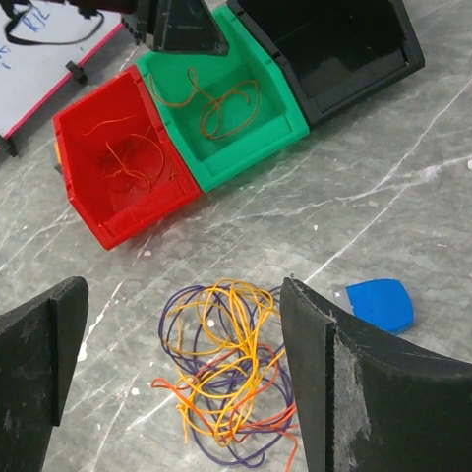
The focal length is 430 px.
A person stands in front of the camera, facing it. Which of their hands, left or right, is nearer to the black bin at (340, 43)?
Left
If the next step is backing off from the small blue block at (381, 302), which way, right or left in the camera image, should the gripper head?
Left
